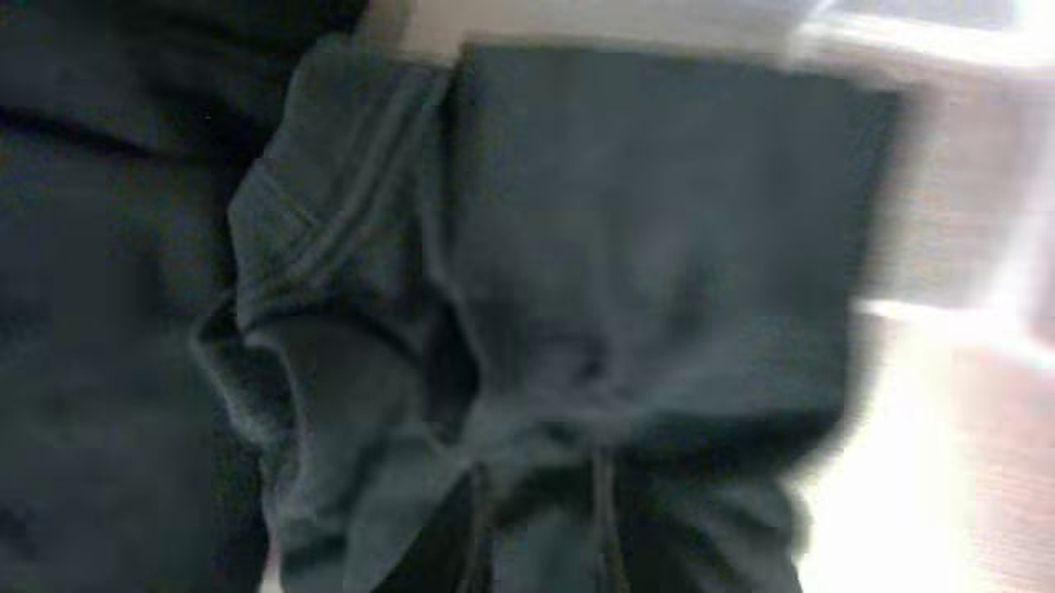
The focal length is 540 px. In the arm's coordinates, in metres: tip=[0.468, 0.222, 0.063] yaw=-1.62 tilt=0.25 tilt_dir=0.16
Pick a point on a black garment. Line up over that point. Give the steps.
Black garment: pixel (521, 338)
Spot straight below the gripper: (531, 404)
Gap right in the picture ≈ -0.003 m
Gap up in the picture ≈ 0.017 m
Picture right, in the arm's axes = (cos(yaw), sin(yaw)) = (cos(-1.62), sin(-1.62)) = (-0.049, -0.999)
Picture up, in the arm's axes = (-sin(yaw), cos(yaw)) = (0.999, -0.049)
Move = gap right · picture right + gap up · picture up = -0.003 · (-0.049, -0.999) + 0.017 · (0.999, -0.049) = (0.017, 0.002) m
Target = tip + move = (0.468, 0.222) + (0.017, 0.002) = (0.485, 0.224) m
Length of the move = √(0.017² + 0.002²) = 0.017 m
Lined up before moving (within 0.02 m)? 0.017 < 0.02, so yes
